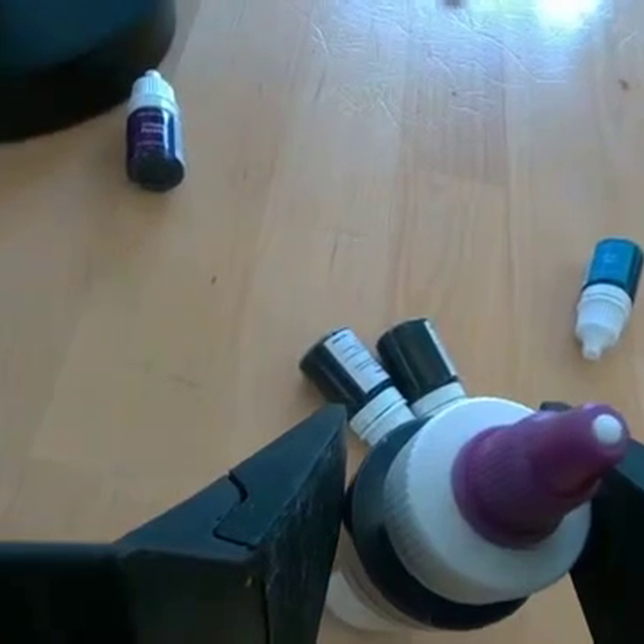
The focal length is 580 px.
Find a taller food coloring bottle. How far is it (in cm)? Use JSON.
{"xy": [485, 510], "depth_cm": 7.1}
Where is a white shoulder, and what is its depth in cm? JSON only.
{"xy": [430, 508], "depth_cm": 7.5}
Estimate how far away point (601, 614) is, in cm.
8.1
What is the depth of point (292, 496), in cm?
7.0
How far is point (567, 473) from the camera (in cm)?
6.1
